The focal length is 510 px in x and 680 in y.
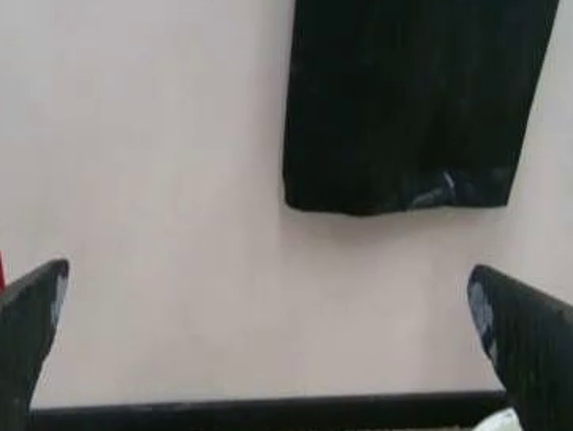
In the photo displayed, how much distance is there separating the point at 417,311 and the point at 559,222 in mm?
220

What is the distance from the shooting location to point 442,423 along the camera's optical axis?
868 millimetres

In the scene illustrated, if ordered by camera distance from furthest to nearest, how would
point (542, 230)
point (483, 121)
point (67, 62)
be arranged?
point (542, 230) → point (483, 121) → point (67, 62)

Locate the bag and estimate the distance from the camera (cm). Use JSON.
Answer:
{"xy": [426, 53], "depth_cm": 62.7}

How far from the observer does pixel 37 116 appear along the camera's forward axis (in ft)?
1.980

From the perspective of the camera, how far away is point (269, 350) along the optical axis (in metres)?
0.771

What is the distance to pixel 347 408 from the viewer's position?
32.58 inches

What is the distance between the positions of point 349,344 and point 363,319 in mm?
38

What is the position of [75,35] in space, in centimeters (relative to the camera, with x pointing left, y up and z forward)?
(24.7, 15.7, 58.7)

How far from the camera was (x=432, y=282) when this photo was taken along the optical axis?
2.576 feet

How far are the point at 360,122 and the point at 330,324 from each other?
248mm

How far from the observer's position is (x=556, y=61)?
714 millimetres

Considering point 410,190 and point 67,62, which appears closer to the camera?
point 67,62

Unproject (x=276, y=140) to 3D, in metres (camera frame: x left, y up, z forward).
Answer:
(0.015, 0.072, 0.673)

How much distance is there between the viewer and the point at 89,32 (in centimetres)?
59.0

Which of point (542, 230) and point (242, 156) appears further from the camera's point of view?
point (542, 230)

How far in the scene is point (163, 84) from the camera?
0.624 metres

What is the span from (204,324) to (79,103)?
287 millimetres
